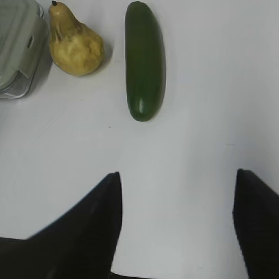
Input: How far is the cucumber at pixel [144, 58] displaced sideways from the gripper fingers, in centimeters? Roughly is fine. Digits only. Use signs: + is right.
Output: -4
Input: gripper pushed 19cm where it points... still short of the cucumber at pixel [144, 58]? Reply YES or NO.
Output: YES
